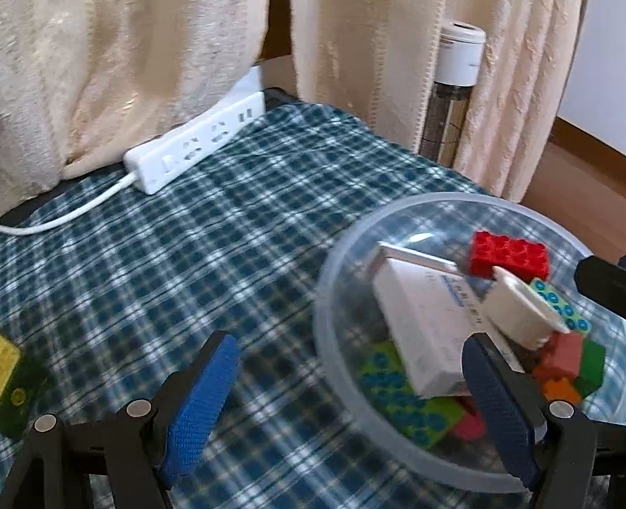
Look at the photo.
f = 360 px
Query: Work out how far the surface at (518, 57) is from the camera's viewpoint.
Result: 0.826 metres.
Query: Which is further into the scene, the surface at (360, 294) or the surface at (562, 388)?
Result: The surface at (360, 294).
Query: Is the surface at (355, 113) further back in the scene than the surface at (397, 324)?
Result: Yes.
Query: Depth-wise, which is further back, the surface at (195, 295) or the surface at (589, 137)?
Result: The surface at (589, 137).
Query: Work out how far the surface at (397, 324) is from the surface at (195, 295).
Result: 0.145 metres.
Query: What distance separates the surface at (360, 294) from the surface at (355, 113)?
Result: 0.382 metres.
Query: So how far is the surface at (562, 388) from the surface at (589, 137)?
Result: 2.496 metres.
